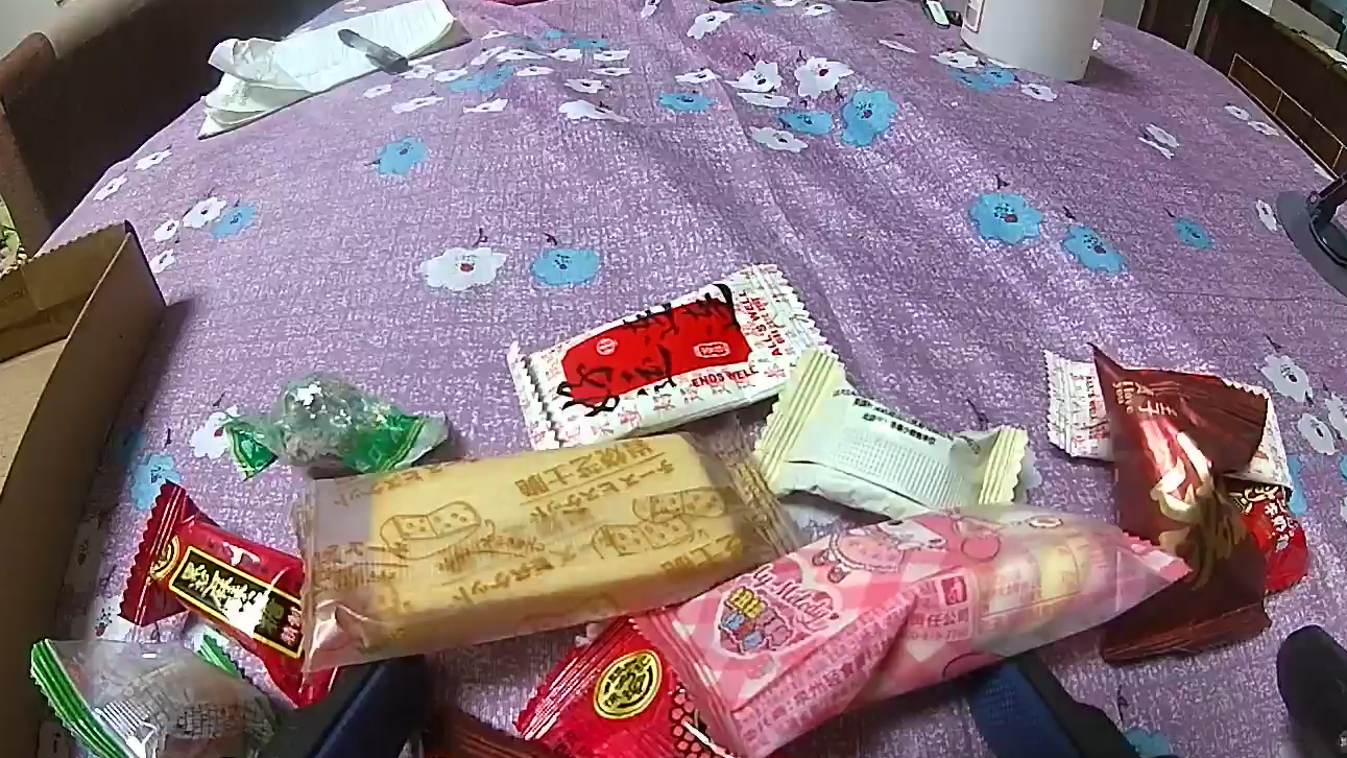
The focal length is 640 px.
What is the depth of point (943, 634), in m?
0.090
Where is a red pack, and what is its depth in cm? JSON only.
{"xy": [615, 710], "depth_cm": 9.8}
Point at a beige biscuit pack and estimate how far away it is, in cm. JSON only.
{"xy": [453, 554], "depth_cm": 10.0}
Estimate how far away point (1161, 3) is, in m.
0.923
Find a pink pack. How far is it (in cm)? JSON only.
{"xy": [882, 611], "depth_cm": 9.0}
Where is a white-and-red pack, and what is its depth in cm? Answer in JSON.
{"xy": [719, 347], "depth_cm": 14.6}
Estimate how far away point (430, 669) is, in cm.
11.0
